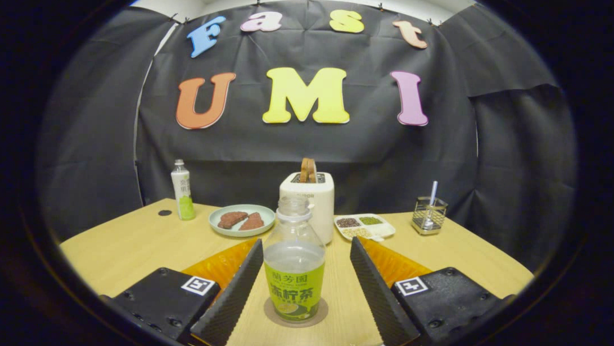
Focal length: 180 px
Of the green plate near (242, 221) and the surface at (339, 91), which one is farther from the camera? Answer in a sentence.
Ranking the surface at (339, 91) and the green plate near (242, 221) by depth, the farther comes out as the surface at (339, 91).
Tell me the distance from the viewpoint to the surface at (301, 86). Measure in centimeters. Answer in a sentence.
The camera's distance to the surface at (301, 86) comes out to 66.9 centimetres.
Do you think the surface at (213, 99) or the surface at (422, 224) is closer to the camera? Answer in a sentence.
Comparing the surface at (213, 99) and the surface at (422, 224), the smaller distance from the camera belongs to the surface at (422, 224).
